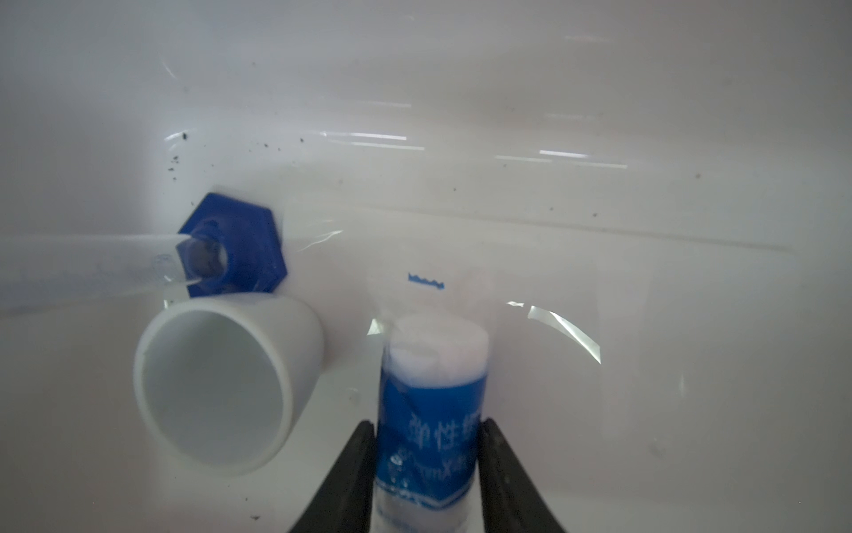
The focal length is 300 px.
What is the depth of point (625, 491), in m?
0.109
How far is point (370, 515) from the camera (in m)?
0.086
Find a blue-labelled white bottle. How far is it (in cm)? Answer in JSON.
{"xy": [436, 485], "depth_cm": 7.8}
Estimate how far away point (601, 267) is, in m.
0.100
